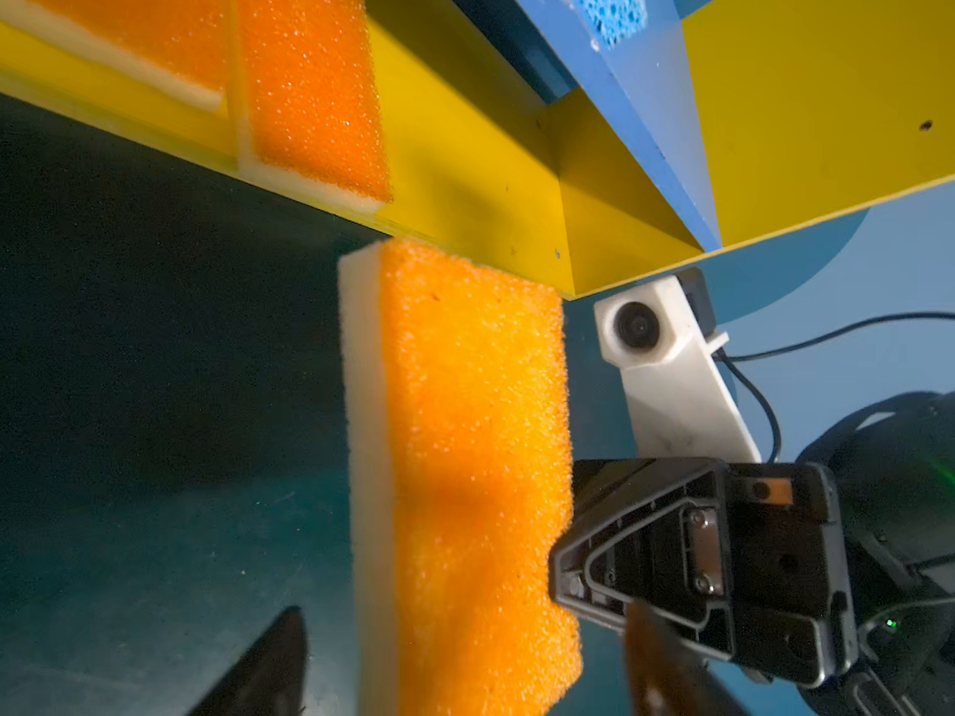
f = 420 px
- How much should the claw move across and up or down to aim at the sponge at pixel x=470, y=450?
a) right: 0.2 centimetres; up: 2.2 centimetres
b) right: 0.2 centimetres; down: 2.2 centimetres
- a
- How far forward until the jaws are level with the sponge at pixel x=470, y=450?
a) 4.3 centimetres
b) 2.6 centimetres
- b
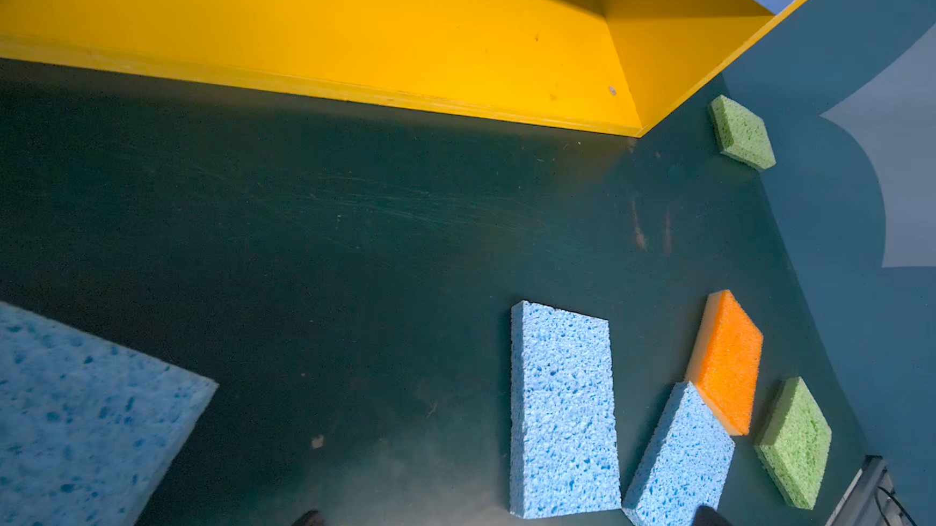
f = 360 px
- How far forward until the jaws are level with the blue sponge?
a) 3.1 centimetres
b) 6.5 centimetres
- a
